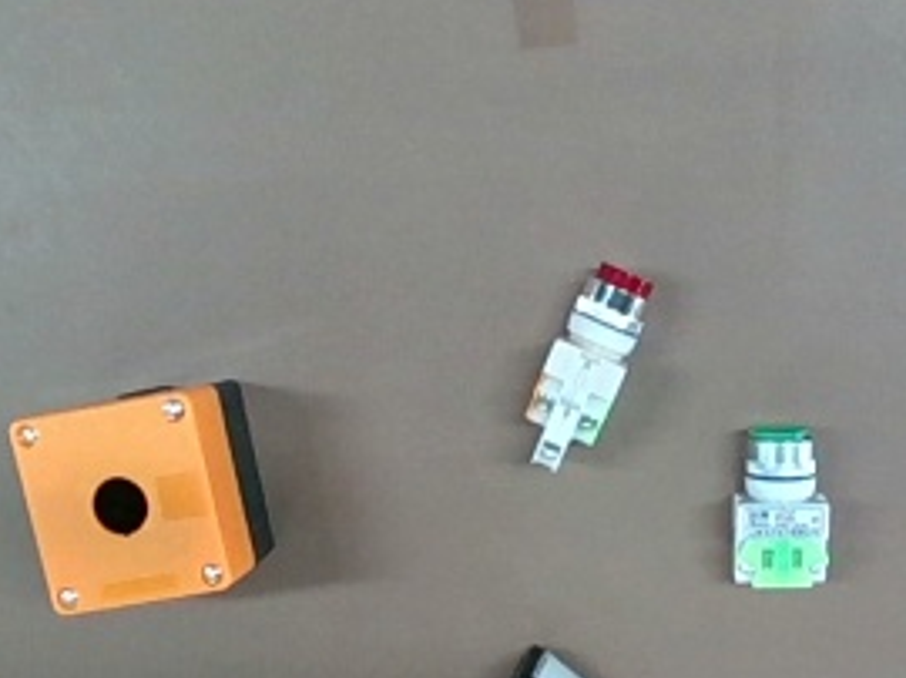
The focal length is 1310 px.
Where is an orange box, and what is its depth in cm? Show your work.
Pixel: (142, 491)
Endpoints: (31, 523), (258, 475)
Apparent size = sqrt((258 - 31)**2 + (523 - 475)**2) = 232 px
True size ~ 8.7 cm
Distance = focal length * true size / apparent size = 1310 * 8.7 / 232 = 49.1 cm
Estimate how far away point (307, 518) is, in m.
0.552
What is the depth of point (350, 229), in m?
0.530
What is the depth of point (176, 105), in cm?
52.2
